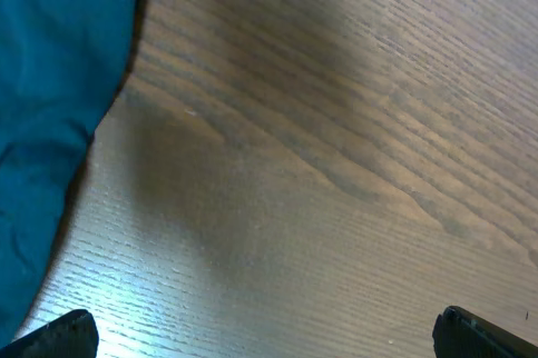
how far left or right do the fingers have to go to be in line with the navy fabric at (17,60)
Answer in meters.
0.113 meters to the left.
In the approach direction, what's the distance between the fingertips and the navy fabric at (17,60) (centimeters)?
10.3 centimeters.
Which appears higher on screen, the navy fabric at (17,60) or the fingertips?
The navy fabric at (17,60).
